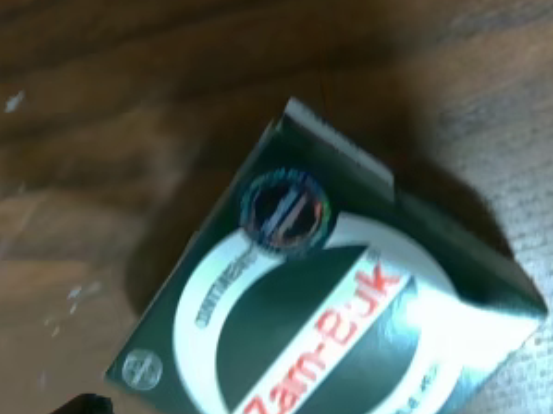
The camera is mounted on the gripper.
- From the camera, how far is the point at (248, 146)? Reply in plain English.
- The point at (248, 146) appears at a camera distance of 12.8 centimetres.
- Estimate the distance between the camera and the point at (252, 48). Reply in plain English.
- The depth of the point at (252, 48) is 12.1 centimetres.
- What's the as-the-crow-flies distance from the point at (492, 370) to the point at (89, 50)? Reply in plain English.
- Going straight from the point at (492, 370) to the point at (89, 50) covers 10.2 centimetres.
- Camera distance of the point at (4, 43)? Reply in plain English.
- In this image, the depth of the point at (4, 43) is roughly 12.4 centimetres.
